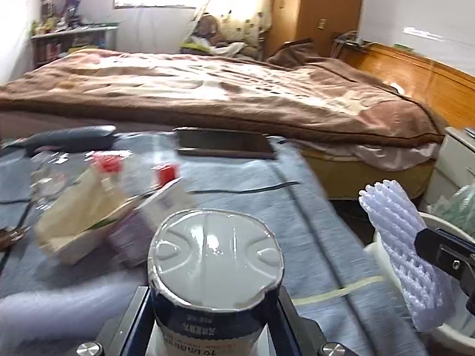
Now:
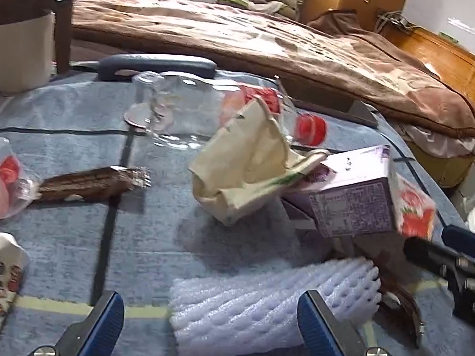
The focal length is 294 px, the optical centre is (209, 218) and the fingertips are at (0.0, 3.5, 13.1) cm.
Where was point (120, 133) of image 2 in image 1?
[26, 201]
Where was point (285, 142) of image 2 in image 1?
[110, 196]
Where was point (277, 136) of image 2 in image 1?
[103, 194]
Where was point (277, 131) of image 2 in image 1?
[104, 189]
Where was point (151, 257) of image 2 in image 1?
[19, 285]
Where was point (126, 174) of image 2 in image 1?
[15, 232]
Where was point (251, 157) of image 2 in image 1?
[86, 212]
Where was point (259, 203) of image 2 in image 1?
[88, 245]
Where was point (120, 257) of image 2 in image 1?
[2, 286]
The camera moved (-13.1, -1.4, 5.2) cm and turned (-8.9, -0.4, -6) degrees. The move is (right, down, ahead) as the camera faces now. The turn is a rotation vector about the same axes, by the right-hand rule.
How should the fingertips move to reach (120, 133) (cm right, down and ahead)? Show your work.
Match in image 1: (26, 201)
Lens distortion: too large to triangulate
Depth by eye: about 23.8 cm
Right of the camera: about -7.7 cm
Down from the camera: about -7.4 cm
Offset = (right, down, depth) - fingertips = (-7.7, -7.4, 23.8) - (0.0, 3.5, 13.1) = (-7.7, -10.9, 10.7) cm
Between the fingers? no
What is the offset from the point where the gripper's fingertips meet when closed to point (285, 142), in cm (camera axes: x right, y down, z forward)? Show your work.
Match in image 1: (110, 196)
Lens distortion: small
Without the rotation = (110, 196) rotated by (8.9, 0.4, 6) degrees = (115, 139)
Parallax in x = 115 - 285 = -170 px
Pixels from centre = 115 - 209 = -94 px
Depth = (focal length * move right - pixels from centre * move ahead) / parallax = (294 * (-13.1) - (-94) * 5.2) / (-170) = (-3851.4 - (-488.8)) / (-170) = -3362.6 / (-170) = 19.8 cm
Right of the camera: about 5.3 cm
Down from the camera: about -5.4 cm
Offset = (right, down, depth) - fingertips = (5.3, -5.4, 19.8) - (0.0, 3.5, 13.1) = (5.3, -8.9, 6.7) cm
Between the fingers? no
